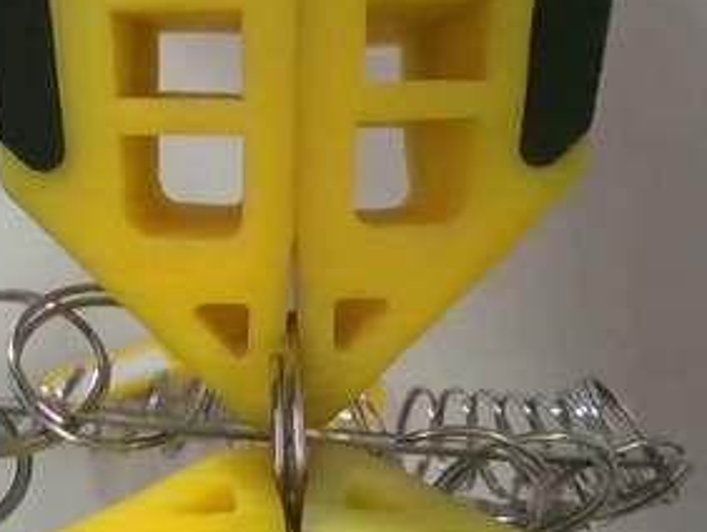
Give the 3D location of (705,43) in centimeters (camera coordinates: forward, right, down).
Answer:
(34.2, 12.1, -7.7)

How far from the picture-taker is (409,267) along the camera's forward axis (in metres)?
0.089

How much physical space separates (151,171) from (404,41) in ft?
0.089

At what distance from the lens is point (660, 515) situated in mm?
305

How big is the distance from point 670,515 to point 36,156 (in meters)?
0.266

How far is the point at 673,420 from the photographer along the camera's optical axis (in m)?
0.311

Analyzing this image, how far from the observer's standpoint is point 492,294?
1.005 ft

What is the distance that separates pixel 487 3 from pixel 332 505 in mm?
43

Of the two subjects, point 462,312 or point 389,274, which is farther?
point 462,312

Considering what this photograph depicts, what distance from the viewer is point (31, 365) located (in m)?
0.272

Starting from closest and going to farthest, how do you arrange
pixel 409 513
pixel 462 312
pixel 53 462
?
pixel 409 513 → pixel 53 462 → pixel 462 312

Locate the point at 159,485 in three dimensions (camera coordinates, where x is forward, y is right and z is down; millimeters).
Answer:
(85, -16, 18)

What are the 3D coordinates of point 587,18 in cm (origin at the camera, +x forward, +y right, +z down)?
(8.1, 1.9, -2.0)

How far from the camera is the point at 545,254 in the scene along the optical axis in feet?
1.026

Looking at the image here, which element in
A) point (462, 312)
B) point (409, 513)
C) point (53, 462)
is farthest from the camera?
point (462, 312)

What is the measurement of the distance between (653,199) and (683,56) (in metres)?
0.054

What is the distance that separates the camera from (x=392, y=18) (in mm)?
85

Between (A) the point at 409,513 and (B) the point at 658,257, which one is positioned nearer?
(A) the point at 409,513

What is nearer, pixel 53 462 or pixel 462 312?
pixel 53 462

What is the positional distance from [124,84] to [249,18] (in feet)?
0.041

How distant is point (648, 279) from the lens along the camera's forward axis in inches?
12.56

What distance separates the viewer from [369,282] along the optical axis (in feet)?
0.295
